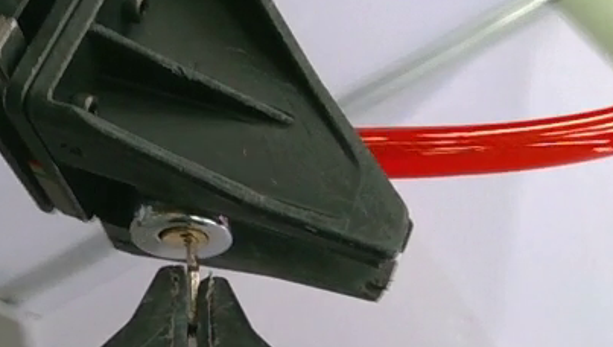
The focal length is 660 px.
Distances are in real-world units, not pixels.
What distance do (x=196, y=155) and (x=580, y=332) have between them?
0.799 meters

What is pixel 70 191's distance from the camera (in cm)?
15.9

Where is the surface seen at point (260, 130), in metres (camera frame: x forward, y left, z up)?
(0.146, 0.011, 0.009)

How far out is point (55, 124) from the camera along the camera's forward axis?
131 mm

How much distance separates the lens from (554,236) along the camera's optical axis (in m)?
0.897

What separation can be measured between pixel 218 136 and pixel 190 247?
28 mm

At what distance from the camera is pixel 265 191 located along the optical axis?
0.458 feet

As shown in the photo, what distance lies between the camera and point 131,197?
0.167 metres

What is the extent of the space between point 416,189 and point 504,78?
0.219 meters

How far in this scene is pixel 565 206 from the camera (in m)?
0.914

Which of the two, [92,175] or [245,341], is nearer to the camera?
[245,341]

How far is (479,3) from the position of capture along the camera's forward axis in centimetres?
101.5

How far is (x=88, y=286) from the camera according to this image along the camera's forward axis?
0.991 m

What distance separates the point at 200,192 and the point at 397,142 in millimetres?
55

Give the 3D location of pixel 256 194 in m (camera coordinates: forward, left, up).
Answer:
(0.138, 0.011, -0.004)

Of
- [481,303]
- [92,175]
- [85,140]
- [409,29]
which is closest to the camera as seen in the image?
[85,140]

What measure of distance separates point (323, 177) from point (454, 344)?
0.762 meters

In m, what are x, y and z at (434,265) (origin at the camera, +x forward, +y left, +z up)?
(0.907, -0.166, -0.124)

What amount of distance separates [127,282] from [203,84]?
2.940 ft

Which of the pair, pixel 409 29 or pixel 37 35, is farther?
pixel 409 29

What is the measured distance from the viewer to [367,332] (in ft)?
2.876

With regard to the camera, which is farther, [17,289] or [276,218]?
[17,289]

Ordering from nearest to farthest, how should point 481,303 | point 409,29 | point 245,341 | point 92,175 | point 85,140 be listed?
point 245,341
point 85,140
point 92,175
point 481,303
point 409,29
